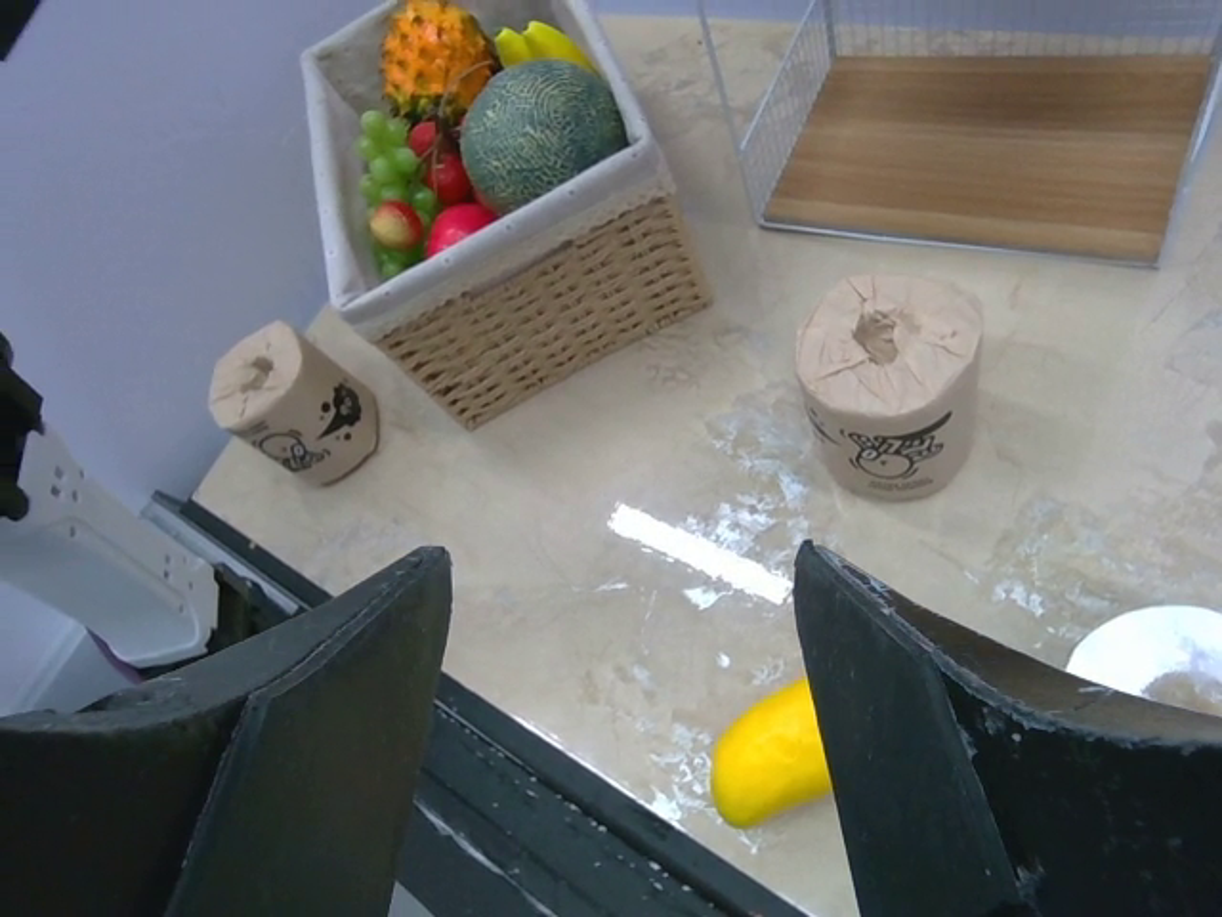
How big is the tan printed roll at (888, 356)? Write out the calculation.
Actual span ≈ 14.0 cm
Endpoints: (876, 494), (895, 278)
Apparent span = √((895 − 876)² + (494 − 278)²) = 217 px
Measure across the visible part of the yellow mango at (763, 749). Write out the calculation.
Actual span ≈ 5.8 cm
Endpoints: (747, 711), (789, 809)
Apparent span = √((789 − 747)² + (809 − 711)²) = 107 px
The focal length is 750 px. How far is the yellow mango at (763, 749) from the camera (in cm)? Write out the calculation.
Distance = focal length × actual span / apparent span = 750 × 5.8 / 107 = 40.7 cm
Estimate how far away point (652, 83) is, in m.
0.78
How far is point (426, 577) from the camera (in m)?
0.13
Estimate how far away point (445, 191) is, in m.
0.59
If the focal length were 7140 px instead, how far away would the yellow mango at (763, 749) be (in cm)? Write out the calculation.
Distance = focal length × actual span / apparent span = 7140 × 5.8 / 107 = 387.0 cm
